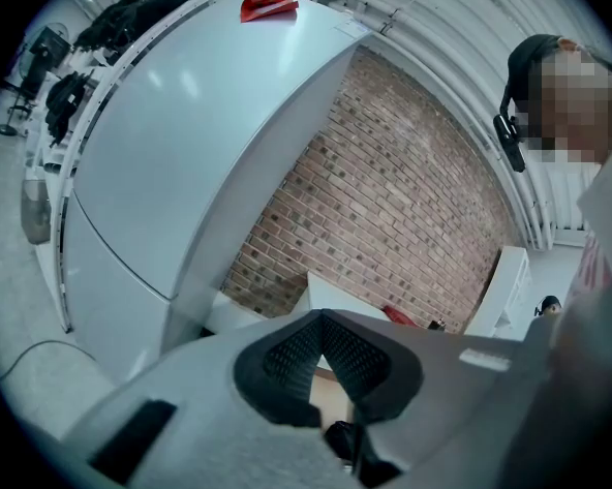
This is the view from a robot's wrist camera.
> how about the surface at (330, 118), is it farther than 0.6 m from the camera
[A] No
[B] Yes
B
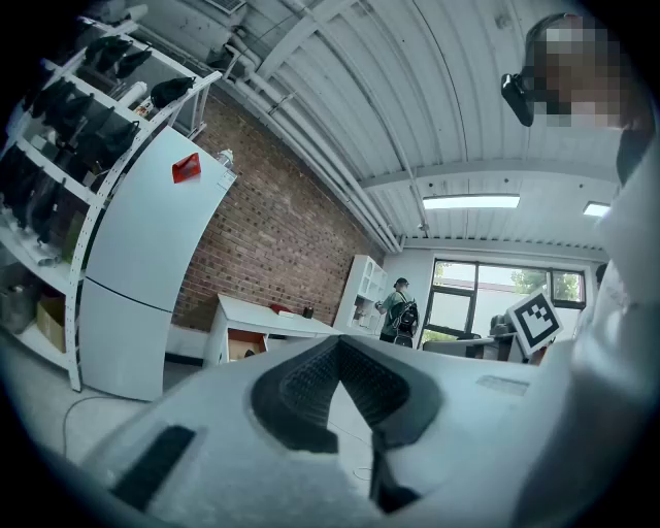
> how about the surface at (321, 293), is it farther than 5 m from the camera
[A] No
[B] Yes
A
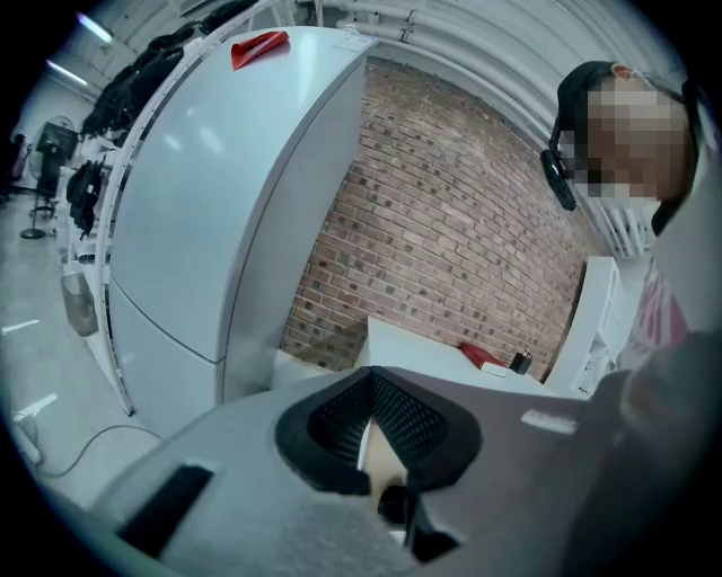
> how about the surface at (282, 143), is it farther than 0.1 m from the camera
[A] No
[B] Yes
B
